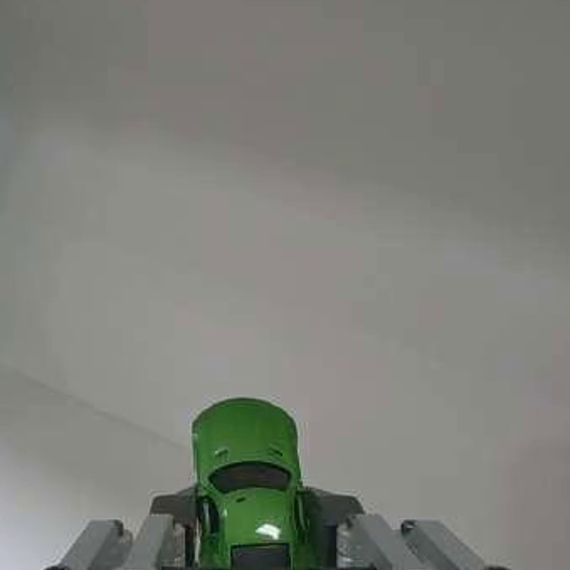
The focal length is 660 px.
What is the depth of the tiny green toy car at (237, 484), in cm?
21.6
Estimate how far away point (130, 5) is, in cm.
41.1
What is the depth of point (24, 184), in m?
0.465
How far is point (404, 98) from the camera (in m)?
0.346
